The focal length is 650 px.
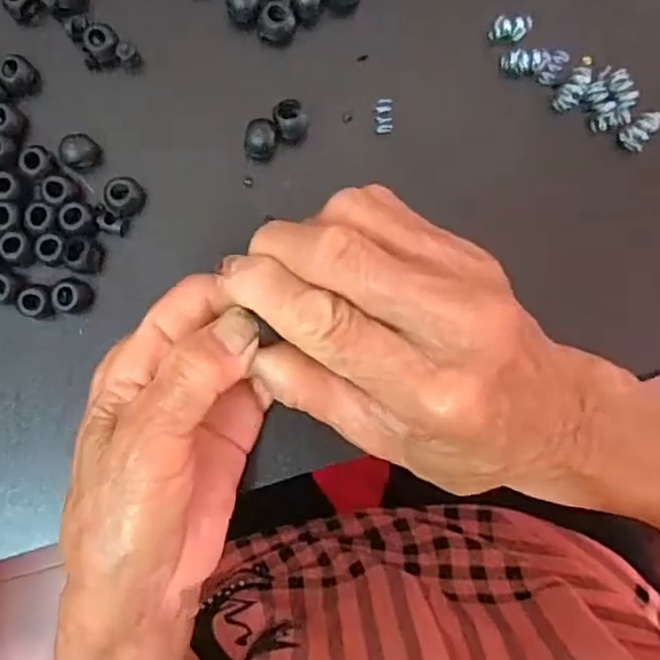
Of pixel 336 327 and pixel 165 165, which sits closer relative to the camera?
pixel 336 327

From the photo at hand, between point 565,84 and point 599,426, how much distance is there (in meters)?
0.134

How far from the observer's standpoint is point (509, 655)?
1.134ft

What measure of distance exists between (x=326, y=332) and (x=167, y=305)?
6.5cm

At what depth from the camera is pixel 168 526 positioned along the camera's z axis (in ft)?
0.682

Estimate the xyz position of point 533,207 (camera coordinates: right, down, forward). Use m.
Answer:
(0.087, -0.056, 0.309)

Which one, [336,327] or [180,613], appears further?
[180,613]

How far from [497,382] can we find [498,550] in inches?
10.08

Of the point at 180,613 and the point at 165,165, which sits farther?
the point at 165,165

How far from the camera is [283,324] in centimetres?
20.2

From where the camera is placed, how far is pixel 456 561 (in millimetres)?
411

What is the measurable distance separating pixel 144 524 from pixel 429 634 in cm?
18.1

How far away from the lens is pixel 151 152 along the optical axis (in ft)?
0.901

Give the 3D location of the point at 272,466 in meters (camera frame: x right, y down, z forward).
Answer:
(-0.026, 0.056, 0.278)

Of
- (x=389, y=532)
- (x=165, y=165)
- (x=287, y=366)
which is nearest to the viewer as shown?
(x=287, y=366)

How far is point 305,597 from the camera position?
0.387 meters

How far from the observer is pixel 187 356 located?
0.205 meters

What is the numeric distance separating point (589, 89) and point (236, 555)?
1.062 ft

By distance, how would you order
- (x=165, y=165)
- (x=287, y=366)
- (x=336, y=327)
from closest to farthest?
1. (x=336, y=327)
2. (x=287, y=366)
3. (x=165, y=165)

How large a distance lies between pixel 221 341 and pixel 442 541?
0.846ft

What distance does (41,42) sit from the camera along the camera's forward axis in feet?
0.884

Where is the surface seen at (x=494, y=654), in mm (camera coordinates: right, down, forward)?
(73, 151, 345)

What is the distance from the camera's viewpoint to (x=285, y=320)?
202 millimetres
